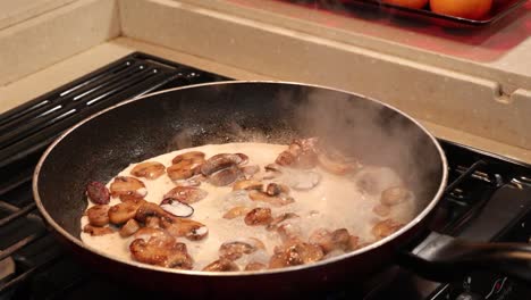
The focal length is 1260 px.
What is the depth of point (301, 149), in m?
1.024
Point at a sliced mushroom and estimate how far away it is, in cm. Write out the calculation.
Position in the image: (296, 256)
Edge pixels: (269, 261), (321, 250)
Apparent size = √((321 − 269)² + (261 − 250)²) = 53 px
Actual size ≈ 3.7 cm
Distance = focal length × actual size ÷ apparent size = 1260 × 3.7 ÷ 53 = 88.0 cm
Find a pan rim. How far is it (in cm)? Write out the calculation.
Position in the image: (243, 272)
Edge pixels: (35, 193), (444, 186)
Apparent size = √((444 − 35)² + (193 − 186)²) = 409 px
Actual size ≈ 27.3 cm
Distance = focal length × actual size ÷ apparent size = 1260 × 27.3 ÷ 409 = 84.1 cm
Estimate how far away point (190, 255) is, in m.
0.901
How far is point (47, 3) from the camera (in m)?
1.225
